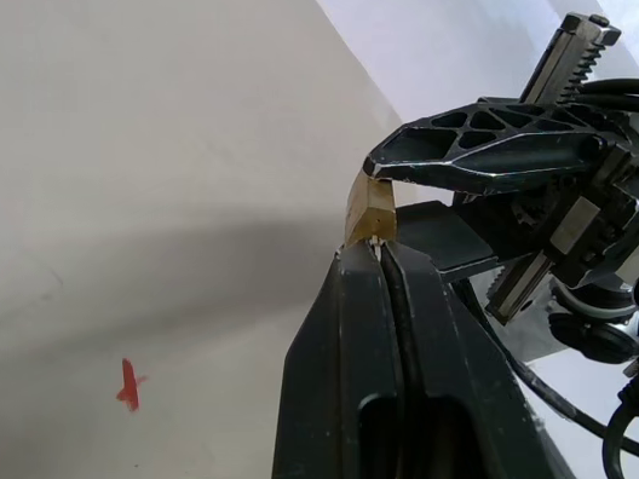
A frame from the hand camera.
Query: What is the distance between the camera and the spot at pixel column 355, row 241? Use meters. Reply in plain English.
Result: The camera is separated from the spot at pixel column 355, row 241 by 0.103 m.
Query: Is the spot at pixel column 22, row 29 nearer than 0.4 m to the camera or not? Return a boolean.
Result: true
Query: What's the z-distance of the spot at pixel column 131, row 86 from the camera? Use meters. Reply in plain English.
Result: The camera sees the spot at pixel column 131, row 86 at a depth of 0.223 m.
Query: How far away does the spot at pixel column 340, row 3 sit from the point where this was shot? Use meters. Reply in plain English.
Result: The z-distance from the camera to the spot at pixel column 340, row 3 is 0.662 m.
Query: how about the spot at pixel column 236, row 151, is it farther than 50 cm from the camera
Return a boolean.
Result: false
